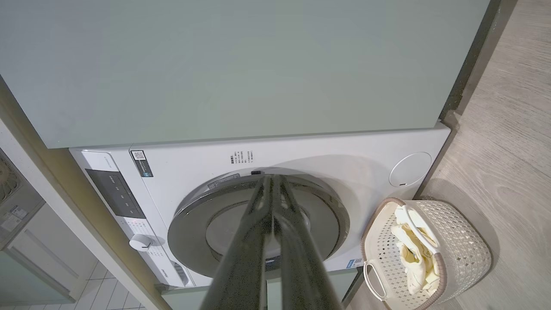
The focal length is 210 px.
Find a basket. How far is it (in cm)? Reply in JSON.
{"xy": [462, 251], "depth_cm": 40.0}
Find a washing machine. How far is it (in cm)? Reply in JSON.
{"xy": [174, 187], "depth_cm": 45.8}
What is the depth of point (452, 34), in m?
0.35
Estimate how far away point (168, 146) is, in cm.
39.9
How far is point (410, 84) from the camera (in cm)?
39.2
